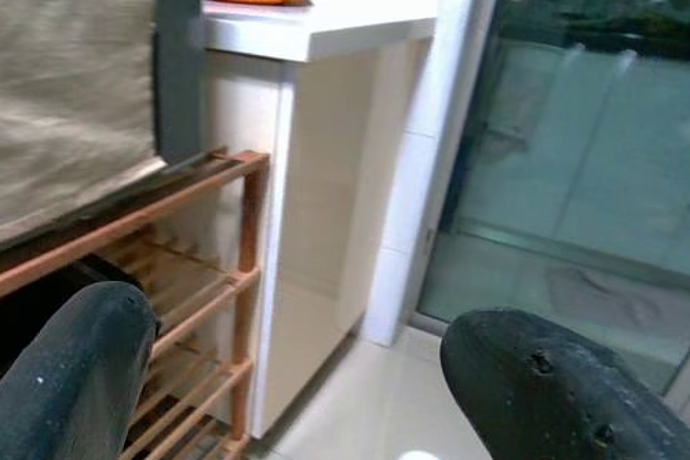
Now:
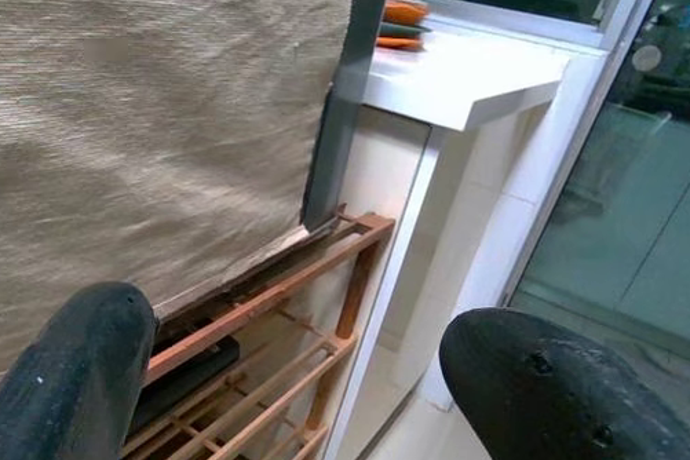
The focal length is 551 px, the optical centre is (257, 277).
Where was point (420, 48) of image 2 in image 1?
[308, 3]
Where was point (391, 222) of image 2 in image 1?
[265, 156]
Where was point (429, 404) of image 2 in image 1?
[373, 344]
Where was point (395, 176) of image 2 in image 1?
[264, 114]
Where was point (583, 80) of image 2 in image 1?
[456, 14]
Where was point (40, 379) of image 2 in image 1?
on the gripper
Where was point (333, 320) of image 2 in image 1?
[235, 257]
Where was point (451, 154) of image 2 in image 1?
[312, 88]
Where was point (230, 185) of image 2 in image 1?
[60, 116]
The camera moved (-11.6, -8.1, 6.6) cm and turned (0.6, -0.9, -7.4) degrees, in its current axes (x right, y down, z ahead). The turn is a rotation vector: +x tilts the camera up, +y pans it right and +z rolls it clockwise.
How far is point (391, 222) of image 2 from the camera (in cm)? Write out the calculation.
Match in image 1: (265, 156)
Lens distortion: small
Without the rotation = (265, 156) rotated by (-0.6, 0.9, 7.4) degrees = (289, 165)
Disparity in x = 289 - 391 = -102 px
Pixels from centre = 289 - 257 = 32 px
Depth = (focal length * move right - pixels from centre * move ahead) / disparity = (551 * (-11.6) - 32 * 6.6) / (-102) = (-6391.6 - 211.2) / (-102) = -6602.8 / (-102) = 64.7 cm
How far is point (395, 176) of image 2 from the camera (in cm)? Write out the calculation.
Match in image 1: (264, 114)
Lens distortion: small
Without the rotation = (264, 114) rotated by (-0.6, 0.9, 7.4) degrees = (293, 123)
Disparity in x = 293 - 395 = -102 px
Pixels from centre = 293 - 257 = 36 px
Depth = (focal length * move right - pixels from centre * move ahead) / disparity = (551 * (-11.6) - 36 * 6.6) / (-102) = (-6391.6 - 237.6) / (-102) = -6629.2 / (-102) = 65.0 cm
